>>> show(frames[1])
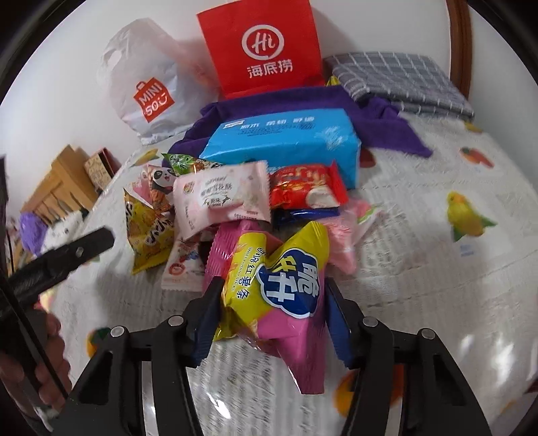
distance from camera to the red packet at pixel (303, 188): 151 mm
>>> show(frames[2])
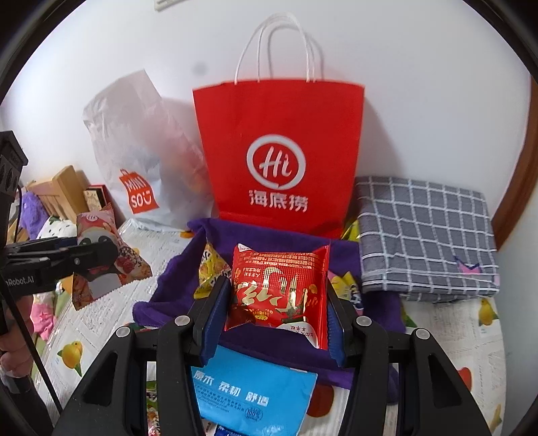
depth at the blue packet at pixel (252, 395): 147 mm
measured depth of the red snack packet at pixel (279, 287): 101 mm
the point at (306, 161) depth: 264 mm
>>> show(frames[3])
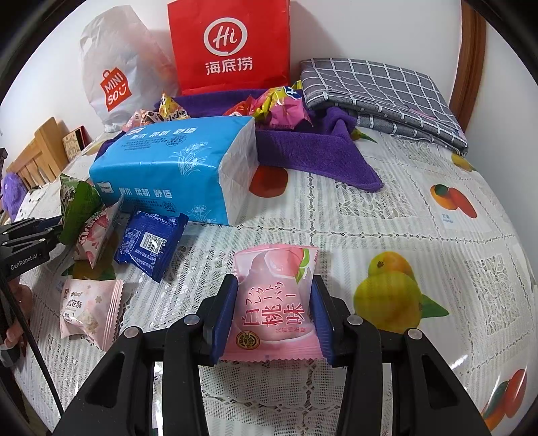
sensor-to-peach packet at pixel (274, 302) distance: 101 mm
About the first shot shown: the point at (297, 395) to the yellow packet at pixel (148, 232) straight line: 184 mm
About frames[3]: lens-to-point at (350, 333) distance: 70 mm
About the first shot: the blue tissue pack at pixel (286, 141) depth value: 172 mm
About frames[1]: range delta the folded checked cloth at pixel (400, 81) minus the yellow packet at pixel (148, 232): 128 mm
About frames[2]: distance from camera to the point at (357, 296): 227 mm
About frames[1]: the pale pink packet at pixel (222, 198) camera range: 136 mm
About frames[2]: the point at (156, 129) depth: 266 mm
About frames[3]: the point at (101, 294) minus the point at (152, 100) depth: -226 mm
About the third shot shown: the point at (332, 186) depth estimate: 185 mm
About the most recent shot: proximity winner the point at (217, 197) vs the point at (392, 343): the point at (392, 343)
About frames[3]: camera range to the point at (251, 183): 190 mm
